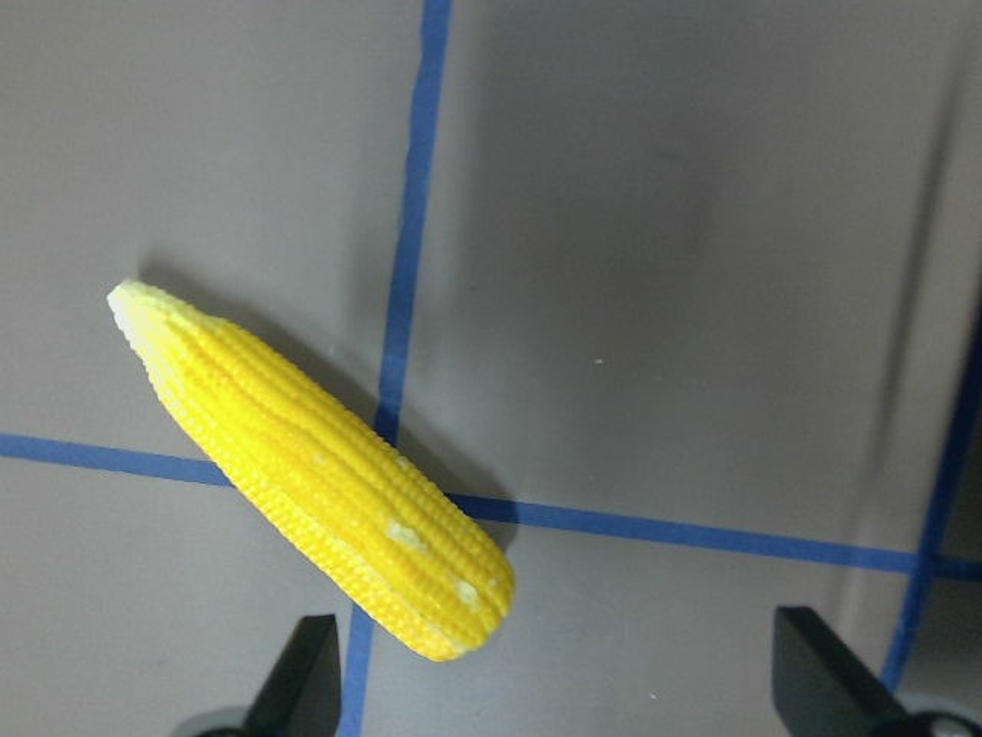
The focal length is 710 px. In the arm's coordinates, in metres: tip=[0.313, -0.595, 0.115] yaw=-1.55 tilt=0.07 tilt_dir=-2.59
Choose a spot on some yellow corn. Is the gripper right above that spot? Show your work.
Yellow corn: pixel (356, 507)
Going straight down, the gripper lands at: (515, 450)
Gap right in the image ~ -0.060 m
Gap up in the image ~ -0.008 m
Image right, in the arm's axes = (cos(yaw), sin(yaw)) = (cos(-1.55), sin(-1.55)) = (0.021, -1.000)
Image up, in the arm's axes = (-sin(yaw), cos(yaw)) = (1.000, 0.021)
Move = gap right * image right + gap up * image up = -0.060 * (0.021, -1.000) + (-0.008) * (1.000, 0.021) = (-0.009, 0.060) m
Goal = tip + move = (0.313, -0.595) + (-0.009, 0.060) = (0.304, -0.535) m
Distance to move = sqrt((-0.009)**2 + 0.060**2) = 0.061 m
Lined up (within 0.02 m)? 0.061 >= 0.02, so no
